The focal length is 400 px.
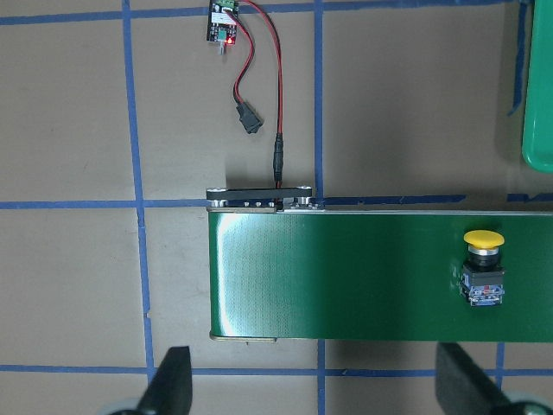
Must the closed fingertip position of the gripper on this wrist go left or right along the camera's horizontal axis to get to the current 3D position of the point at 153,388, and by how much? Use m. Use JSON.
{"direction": "left", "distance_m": 0.049}

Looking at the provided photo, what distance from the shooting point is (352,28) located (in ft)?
1.61

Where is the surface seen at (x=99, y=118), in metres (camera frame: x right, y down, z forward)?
(-0.233, -0.119, 0.522)

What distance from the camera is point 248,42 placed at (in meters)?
0.50

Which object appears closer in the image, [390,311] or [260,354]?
[390,311]

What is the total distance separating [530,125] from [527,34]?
0.371ft

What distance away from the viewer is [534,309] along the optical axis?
45.5 centimetres

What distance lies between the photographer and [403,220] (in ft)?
1.47

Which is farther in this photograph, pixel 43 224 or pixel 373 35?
pixel 43 224

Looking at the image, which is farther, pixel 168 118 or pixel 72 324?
pixel 72 324

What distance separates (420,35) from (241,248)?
33.7 centimetres

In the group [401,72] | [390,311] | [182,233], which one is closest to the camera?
[390,311]

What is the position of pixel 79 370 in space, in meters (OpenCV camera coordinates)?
(-0.286, 0.232, 0.574)

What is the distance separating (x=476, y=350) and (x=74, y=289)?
556 mm

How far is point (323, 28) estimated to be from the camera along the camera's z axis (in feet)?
1.62

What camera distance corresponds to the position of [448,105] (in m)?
0.50

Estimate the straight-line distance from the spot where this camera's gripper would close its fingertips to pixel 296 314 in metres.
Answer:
0.31

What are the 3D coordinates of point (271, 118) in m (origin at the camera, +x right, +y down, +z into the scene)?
(-0.009, -0.116, 0.511)

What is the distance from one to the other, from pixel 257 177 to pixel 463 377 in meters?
0.42

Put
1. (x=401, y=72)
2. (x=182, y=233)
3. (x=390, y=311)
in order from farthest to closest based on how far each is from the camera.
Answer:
1. (x=182, y=233)
2. (x=401, y=72)
3. (x=390, y=311)

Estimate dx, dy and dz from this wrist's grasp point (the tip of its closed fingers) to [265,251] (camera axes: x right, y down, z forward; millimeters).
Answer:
(-28, -9, 301)

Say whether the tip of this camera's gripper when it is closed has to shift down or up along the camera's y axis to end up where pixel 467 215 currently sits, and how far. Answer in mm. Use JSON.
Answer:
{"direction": "up", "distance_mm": 50}

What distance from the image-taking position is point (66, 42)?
511 millimetres

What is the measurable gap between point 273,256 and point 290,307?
0.209 ft

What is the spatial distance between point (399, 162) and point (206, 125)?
0.824ft

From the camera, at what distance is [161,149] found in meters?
0.52

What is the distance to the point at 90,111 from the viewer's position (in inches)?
20.55
